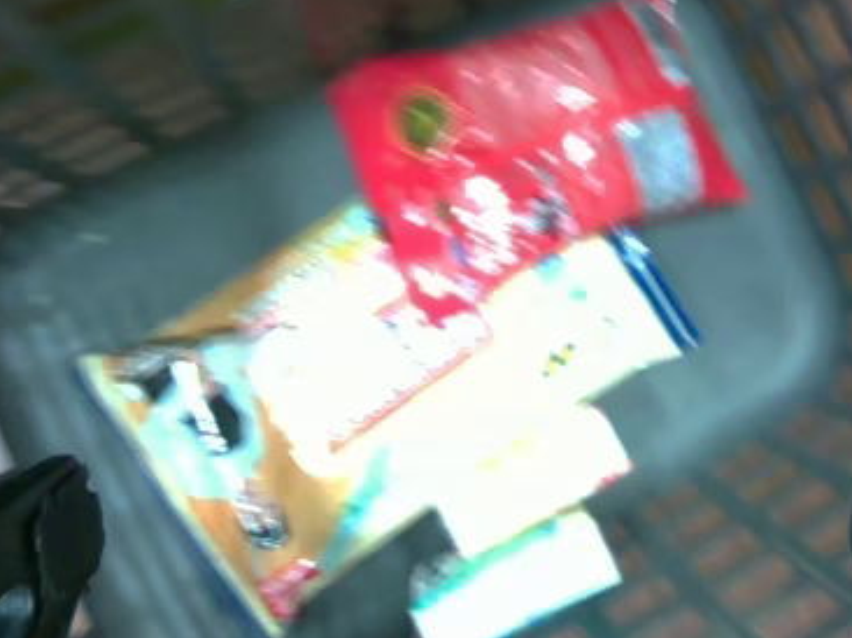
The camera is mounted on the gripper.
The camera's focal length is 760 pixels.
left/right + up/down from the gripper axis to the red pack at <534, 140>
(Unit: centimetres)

2.4 cm right; 3.3 cm down

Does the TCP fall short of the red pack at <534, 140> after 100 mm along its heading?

Yes

